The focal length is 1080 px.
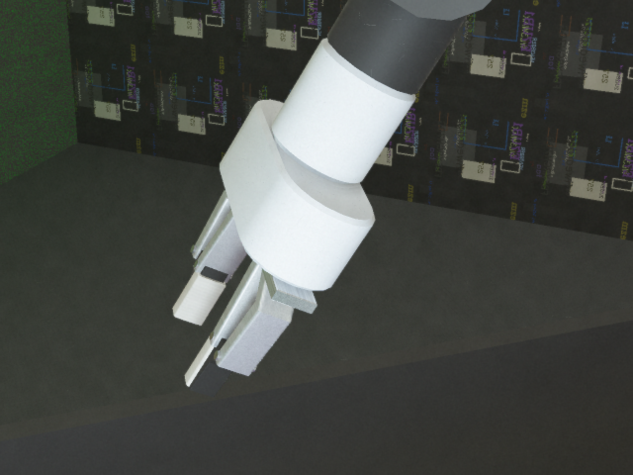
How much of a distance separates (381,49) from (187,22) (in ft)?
11.054

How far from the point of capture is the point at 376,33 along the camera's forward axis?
467 millimetres

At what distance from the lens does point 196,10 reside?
3706 mm

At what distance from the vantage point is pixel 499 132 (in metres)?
3.450

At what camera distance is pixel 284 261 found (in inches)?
18.85

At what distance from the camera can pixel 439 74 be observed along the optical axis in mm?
3453

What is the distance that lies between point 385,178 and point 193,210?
661 millimetres

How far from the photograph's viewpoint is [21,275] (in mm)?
3134

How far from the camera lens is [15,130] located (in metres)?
3.761

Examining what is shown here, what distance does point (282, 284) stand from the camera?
18.98 inches

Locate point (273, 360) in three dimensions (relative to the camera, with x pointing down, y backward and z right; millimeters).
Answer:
(313, -2739, -109)

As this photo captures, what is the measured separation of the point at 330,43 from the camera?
0.484m

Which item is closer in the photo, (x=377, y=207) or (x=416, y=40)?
(x=416, y=40)

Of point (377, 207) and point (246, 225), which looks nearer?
point (246, 225)

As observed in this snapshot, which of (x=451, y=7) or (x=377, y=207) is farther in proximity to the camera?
(x=377, y=207)

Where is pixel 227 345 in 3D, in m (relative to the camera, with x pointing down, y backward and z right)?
(0.051, -0.504, -0.041)

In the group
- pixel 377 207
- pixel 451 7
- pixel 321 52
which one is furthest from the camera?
pixel 377 207

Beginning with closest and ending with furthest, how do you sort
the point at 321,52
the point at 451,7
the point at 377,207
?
the point at 451,7, the point at 321,52, the point at 377,207

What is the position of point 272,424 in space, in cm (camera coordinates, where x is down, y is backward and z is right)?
(14.6, -84.1, -3.4)

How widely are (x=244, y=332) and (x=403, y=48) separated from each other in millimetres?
147

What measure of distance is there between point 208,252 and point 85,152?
3.577 m

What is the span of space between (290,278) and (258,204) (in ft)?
0.120
